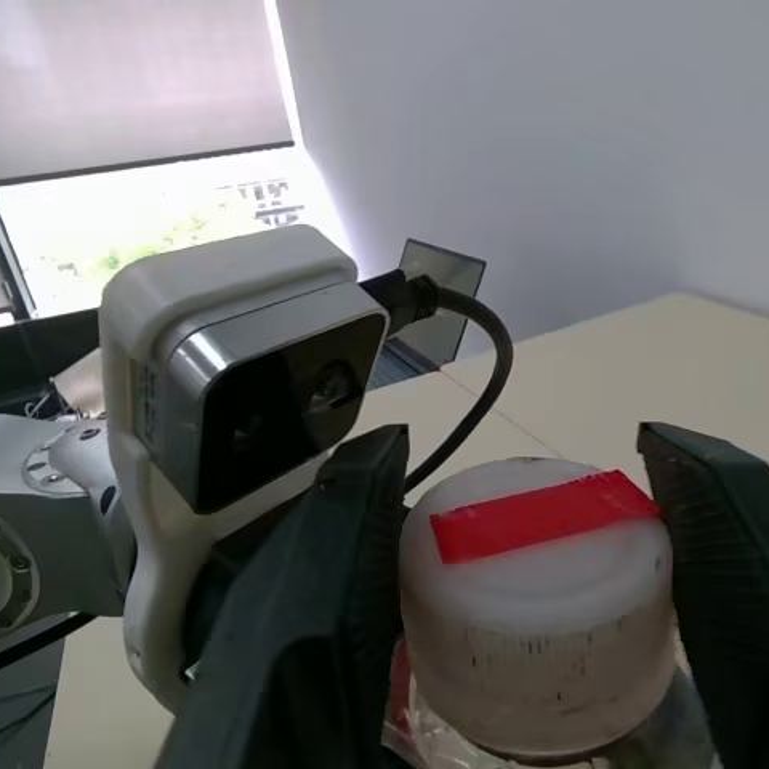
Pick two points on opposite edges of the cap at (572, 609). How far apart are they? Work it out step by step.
True span ≈ 3.5 cm
Endpoints: (404, 615), (671, 606)
Apparent span = sqrt((671 - 404)^2 + (615 - 606)^2) = 267 px
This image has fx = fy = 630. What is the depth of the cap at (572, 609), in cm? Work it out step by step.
Depth = focal length * true span / apparent span = 630 * 3.5 / 267 = 8.3 cm
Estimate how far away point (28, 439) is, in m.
0.199
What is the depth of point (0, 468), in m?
0.186
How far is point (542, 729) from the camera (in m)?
0.080
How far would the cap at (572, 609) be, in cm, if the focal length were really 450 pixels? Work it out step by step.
Depth = focal length * true span / apparent span = 450 * 3.5 / 267 = 5.9 cm
